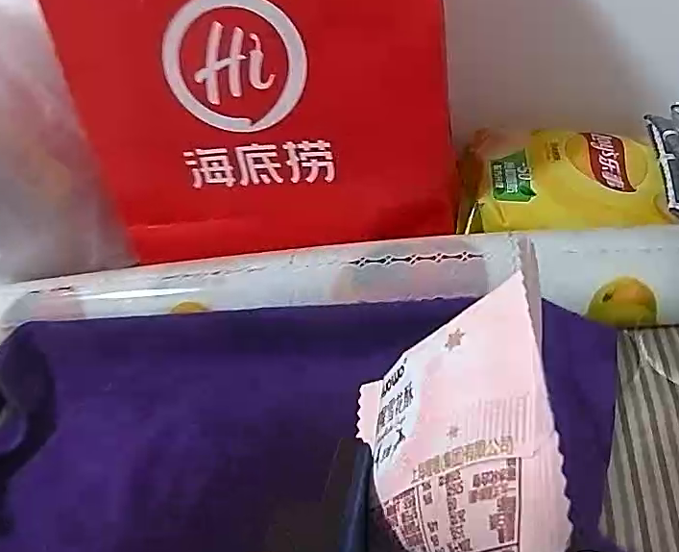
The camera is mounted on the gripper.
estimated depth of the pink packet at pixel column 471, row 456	8cm
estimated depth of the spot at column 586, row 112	41cm
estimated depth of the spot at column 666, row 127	37cm
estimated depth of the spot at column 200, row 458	30cm
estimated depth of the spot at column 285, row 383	32cm
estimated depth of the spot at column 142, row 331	34cm
